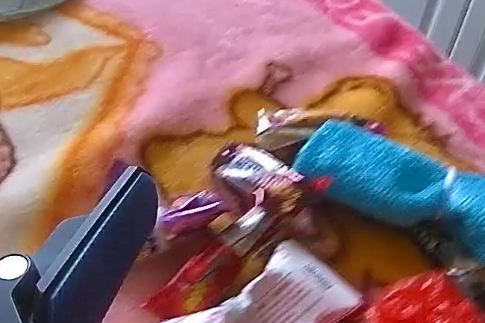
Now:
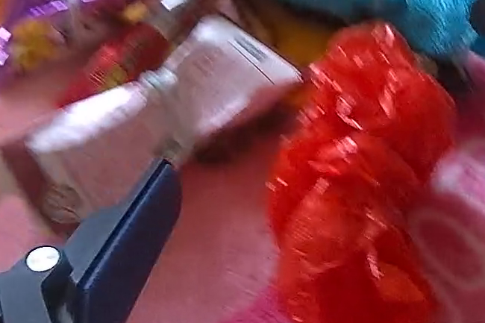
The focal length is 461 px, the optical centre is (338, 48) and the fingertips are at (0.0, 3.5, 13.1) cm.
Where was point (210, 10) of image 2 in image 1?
[284, 229]
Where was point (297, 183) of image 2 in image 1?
out of view
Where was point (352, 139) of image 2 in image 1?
out of view
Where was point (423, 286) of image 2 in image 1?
out of view
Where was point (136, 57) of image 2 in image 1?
[217, 275]
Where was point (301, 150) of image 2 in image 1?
out of view
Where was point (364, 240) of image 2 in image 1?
out of view
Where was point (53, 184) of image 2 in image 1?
out of view
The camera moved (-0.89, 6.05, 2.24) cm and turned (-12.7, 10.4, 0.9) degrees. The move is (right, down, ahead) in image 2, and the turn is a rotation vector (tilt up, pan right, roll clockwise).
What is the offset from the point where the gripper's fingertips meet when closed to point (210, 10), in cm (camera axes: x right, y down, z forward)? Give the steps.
Match in image 1: (284, 229)
Lens distortion: too large to triangulate
Depth by eye: about 20.6 cm
Right of the camera: about -5.9 cm
Down from the camera: about -1.7 cm
From the fingertips = (right, down, depth) - fingertips = (-5.9, -1.7, 20.6) - (0.0, 3.5, 13.1) = (-5.9, -5.2, 7.5) cm
Between the fingers? no
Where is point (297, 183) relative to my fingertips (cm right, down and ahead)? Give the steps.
Match in image 1: out of view, so can't triangulate
Depth by eye: about 13.5 cm
Right of the camera = (x - centre x) * depth / focal length = (297 - 338) * 13.5 / 461 = -1.2 cm
Down from the camera = (y - centre y) * depth / focal length = (183 - 48) * 13.5 / 461 = 4.0 cm
From the fingertips = (right, down, depth) - fingertips = (-1.2, 4.0, 13.5) - (0.0, 3.5, 13.1) = (-1.2, 0.5, 0.4) cm
Between the fingers? yes
